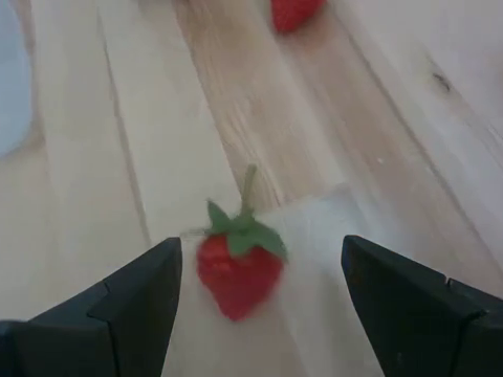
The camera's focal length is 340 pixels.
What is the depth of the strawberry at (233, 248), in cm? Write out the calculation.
True size ≈ 2.7 cm
Edge pixels: (197, 262), (275, 232)
Size in the image = √((275 - 197)² + (262 - 232)²) = 84 px
Depth = focal length × true size / size in the image = 340 × 2.7 / 84 = 10.9 cm
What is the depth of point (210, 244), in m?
0.111
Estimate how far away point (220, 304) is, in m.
0.120
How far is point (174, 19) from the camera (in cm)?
19.3
